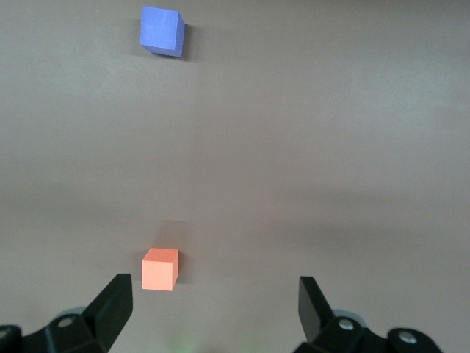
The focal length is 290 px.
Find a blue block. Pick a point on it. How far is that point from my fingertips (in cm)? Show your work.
Where the fingertips would meet: at (218, 281), depth ≈ 16.4 cm
Blue block: at (162, 25), depth ≈ 46.6 cm
Ahead = object depth − fingertip depth = 46.6 − 16.4 = 30.2 cm
Right of the fingertips ≈ -11.2 cm
Down from the fingertips ≈ -31.1 cm
Straight-line distance = √(ahead² + right² + down²) = √(30.2² + (-11.2)² + (-31.1)²) = 44.8 cm
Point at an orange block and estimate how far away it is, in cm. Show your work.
Position in the image: (160, 261)
Edge pixels: (159, 290), (161, 249)
Size in pixels = √((161 − 159)² + (290 − 249)²) = 41 px
Physical size ≈ 8.1 cm
Distance = focal length × physical size ÷ size in pixels = 290 × 8.1 ÷ 41 = 57.3 cm
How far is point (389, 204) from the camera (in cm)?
59.6
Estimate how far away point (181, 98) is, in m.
0.548
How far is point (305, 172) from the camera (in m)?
0.581
